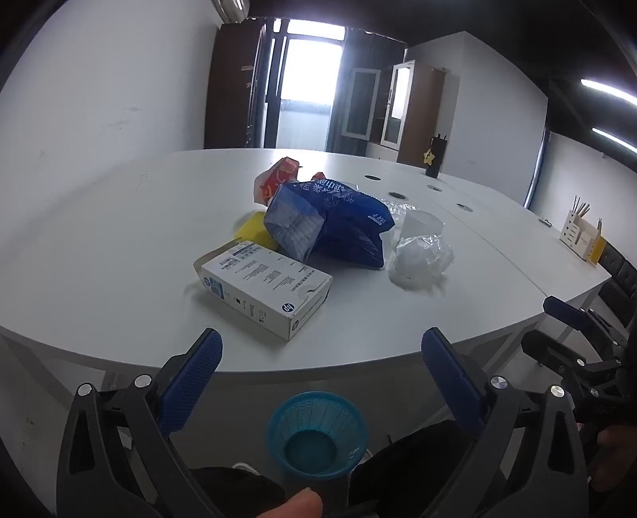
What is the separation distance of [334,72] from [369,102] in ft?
2.246

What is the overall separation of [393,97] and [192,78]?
2.131 m

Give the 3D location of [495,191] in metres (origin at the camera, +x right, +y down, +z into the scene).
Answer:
(1.227, -0.512, 1.360)

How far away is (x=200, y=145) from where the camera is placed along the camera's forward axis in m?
1.939

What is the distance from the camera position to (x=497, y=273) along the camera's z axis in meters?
0.382

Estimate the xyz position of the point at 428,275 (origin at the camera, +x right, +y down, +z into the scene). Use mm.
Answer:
(149, 17, 321)

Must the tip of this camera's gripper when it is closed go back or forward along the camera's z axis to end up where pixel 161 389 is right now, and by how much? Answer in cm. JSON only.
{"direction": "back", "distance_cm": 6.8}

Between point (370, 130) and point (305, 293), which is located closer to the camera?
point (305, 293)

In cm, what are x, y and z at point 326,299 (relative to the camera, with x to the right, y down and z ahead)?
(0.5, 4.0, 27.0)

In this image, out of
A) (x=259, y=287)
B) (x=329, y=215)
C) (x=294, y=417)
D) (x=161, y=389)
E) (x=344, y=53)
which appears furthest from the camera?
(x=344, y=53)

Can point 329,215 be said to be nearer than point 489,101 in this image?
Yes

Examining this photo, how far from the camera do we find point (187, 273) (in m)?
0.270

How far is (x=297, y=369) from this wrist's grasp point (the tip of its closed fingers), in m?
0.084

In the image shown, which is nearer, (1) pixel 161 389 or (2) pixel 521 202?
(1) pixel 161 389

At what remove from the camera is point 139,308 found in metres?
0.207

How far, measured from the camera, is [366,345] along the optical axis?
221 millimetres

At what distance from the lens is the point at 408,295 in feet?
0.968

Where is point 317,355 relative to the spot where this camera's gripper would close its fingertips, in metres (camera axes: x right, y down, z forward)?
(-0.003, 0.046, 0.076)

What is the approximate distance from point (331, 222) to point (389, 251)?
0.134m

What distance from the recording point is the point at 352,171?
0.853 m

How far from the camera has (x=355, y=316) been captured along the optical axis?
25.4 cm

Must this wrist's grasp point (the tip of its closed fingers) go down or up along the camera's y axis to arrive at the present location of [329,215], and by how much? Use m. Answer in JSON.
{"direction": "up", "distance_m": 0.090}

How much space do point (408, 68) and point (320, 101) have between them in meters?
1.402

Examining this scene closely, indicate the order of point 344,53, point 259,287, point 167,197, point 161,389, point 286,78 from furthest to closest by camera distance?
point 286,78 > point 344,53 > point 167,197 > point 259,287 > point 161,389

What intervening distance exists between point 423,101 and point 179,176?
7.893ft

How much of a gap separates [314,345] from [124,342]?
18.7 centimetres

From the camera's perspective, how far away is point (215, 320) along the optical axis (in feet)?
0.719
